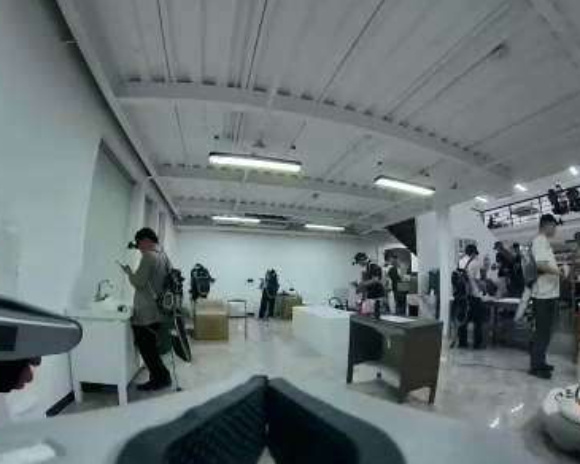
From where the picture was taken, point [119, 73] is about 1.767 m away.
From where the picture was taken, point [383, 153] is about 3.416 m away.
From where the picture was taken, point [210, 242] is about 5.089 m away.
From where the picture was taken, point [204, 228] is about 5.096 m away.
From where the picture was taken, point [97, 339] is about 1.480 m away.
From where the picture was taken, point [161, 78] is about 1.946 m away.
